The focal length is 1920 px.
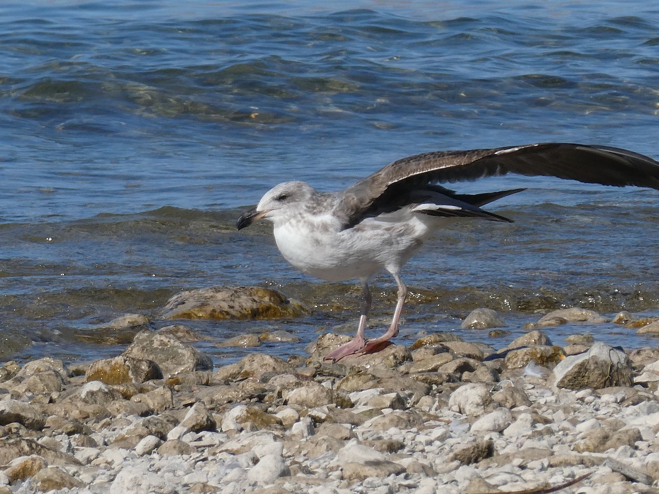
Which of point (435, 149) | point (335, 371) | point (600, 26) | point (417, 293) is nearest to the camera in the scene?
point (335, 371)

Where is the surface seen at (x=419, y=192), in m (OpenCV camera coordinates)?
(0.54, -0.33, 11.41)

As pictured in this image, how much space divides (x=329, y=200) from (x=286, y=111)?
1876cm

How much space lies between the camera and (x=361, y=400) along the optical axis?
29.9ft

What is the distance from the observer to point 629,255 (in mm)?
17297

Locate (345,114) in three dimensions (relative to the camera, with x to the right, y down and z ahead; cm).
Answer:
(25, -208, 3009)

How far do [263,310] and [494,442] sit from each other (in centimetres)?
674

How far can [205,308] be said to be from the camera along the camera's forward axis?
14.2 m

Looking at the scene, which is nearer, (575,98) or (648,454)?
(648,454)

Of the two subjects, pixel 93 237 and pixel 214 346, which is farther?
pixel 93 237

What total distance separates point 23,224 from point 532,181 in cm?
782

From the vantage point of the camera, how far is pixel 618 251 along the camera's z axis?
1761 cm

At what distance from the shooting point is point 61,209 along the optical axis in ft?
67.1

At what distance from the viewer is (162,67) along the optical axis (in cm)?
3275

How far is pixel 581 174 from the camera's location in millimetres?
10656

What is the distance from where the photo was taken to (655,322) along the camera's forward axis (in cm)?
1257

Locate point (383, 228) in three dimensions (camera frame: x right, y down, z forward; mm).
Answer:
(314, -111, 11227)

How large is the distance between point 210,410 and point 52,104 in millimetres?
20852

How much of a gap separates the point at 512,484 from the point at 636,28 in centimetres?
3829

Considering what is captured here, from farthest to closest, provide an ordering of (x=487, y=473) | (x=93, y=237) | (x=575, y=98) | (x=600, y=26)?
(x=600, y=26) > (x=575, y=98) > (x=93, y=237) > (x=487, y=473)

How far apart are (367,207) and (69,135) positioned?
16.7 metres

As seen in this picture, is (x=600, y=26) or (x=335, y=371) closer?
(x=335, y=371)

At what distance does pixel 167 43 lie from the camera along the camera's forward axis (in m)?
36.9
